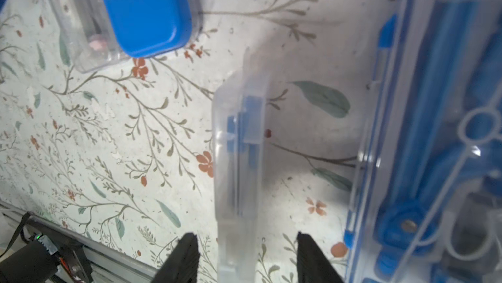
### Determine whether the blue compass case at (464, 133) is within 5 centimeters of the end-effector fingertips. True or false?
false

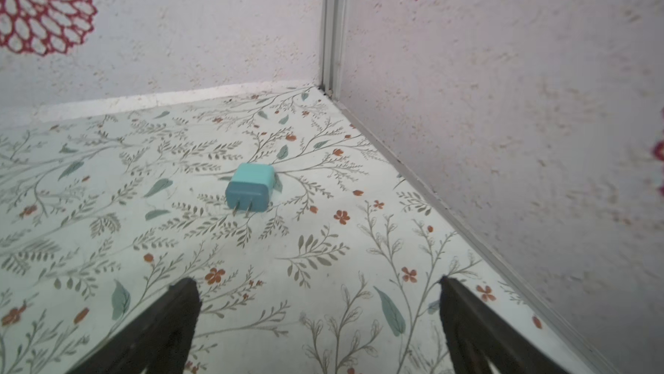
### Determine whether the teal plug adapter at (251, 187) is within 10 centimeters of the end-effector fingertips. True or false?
false

